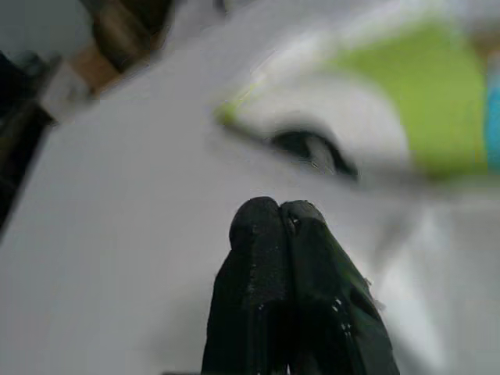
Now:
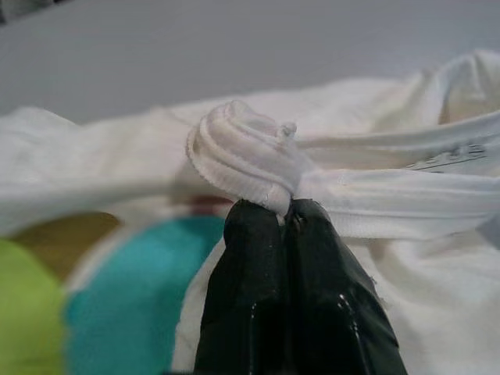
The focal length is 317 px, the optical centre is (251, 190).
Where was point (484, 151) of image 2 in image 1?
out of view
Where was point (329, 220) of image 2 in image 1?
on the gripper
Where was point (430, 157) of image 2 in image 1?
out of view
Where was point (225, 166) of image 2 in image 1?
out of view
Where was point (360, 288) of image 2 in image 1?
on the gripper
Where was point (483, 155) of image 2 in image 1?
out of view
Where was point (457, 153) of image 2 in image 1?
out of view
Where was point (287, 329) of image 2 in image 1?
on the gripper
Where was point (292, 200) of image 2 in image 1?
on the gripper
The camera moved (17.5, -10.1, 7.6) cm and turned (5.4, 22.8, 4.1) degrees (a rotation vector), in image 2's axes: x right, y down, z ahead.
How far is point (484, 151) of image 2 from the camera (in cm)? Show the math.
Match in image 1: out of view, so can't triangulate
Estimated depth ≈ 12.6 cm
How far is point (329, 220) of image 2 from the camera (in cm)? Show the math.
Match in image 1: it moves with the camera, so can't triangulate
Estimated depth ≈ 8.0 cm
